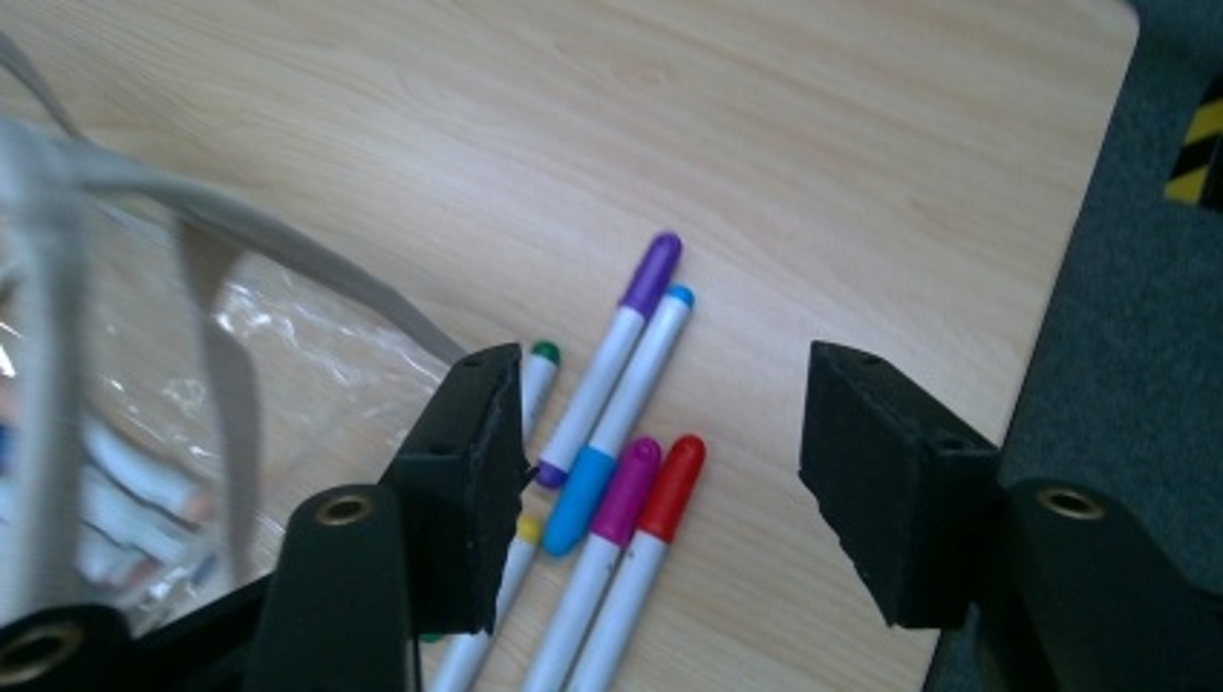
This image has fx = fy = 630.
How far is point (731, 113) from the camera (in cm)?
34.9
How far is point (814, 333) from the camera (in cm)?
30.5
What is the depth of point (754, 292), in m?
0.313
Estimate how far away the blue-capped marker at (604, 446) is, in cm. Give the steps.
Physical size ~ 13.3 cm
Endpoints: (554, 551), (681, 286)
Apparent size = sqrt((681 - 554)**2 + (551 - 286)**2) = 294 px
Depth = focal length * physical size / apparent size = 630 * 13.3 / 294 = 28.5 cm
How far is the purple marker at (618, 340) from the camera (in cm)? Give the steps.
Physical size ~ 13.4 cm
Endpoints: (543, 485), (674, 235)
Apparent size = sqrt((674 - 543)**2 + (485 - 235)**2) = 282 px
Depth = focal length * physical size / apparent size = 630 * 13.4 / 282 = 29.9 cm
